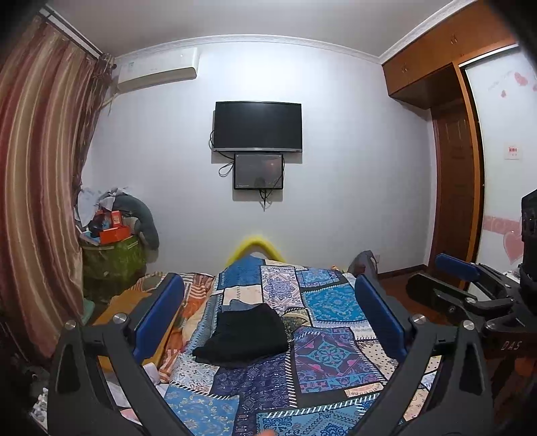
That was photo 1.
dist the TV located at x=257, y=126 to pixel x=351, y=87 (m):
1.1
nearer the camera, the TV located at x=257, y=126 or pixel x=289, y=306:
pixel x=289, y=306
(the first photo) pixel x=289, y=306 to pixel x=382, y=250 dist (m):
1.6
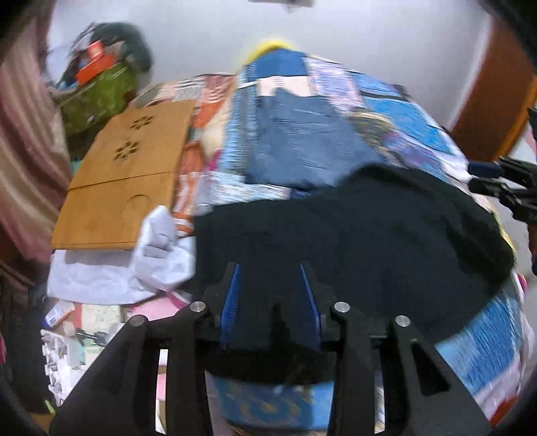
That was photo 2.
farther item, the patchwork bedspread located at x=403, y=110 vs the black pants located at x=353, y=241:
patchwork bedspread
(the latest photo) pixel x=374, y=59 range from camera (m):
1.1
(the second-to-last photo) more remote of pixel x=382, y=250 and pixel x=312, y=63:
pixel x=382, y=250
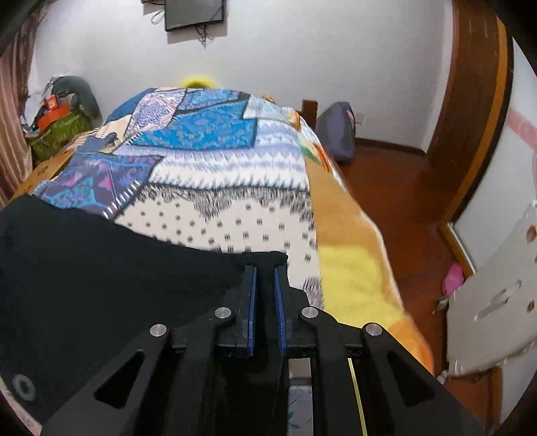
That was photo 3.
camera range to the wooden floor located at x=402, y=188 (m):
1.2
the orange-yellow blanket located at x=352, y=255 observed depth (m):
0.2
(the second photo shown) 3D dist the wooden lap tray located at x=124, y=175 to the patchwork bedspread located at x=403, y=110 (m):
0.8
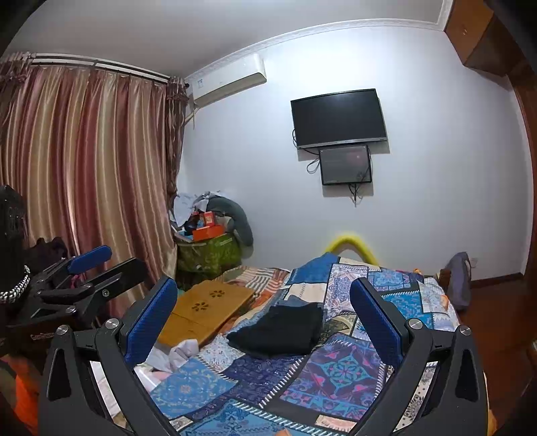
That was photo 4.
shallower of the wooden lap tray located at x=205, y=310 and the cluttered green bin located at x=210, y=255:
wooden lap tray
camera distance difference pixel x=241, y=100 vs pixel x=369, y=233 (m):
0.3
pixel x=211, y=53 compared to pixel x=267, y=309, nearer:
pixel x=267, y=309
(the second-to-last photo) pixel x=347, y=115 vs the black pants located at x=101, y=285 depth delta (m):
1.1
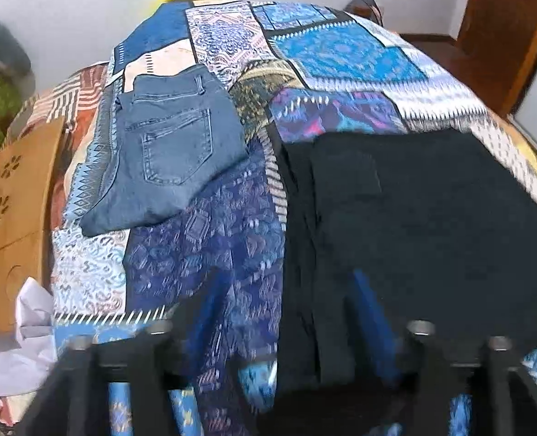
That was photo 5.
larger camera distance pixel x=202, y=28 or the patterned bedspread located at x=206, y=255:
pixel x=202, y=28
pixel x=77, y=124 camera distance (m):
0.6
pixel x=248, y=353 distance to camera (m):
0.2
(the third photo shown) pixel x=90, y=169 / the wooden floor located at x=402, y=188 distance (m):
1.6
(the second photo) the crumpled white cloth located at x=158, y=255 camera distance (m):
0.3
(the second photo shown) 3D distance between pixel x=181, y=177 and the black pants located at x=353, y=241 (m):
0.4
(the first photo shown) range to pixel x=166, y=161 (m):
1.6
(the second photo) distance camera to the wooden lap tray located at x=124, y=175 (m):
0.4
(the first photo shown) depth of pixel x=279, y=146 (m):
1.6
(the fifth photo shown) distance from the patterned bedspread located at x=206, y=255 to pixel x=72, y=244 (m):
0.2
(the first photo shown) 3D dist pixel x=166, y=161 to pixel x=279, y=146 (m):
1.0
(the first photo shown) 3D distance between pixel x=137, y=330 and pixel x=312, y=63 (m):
2.3
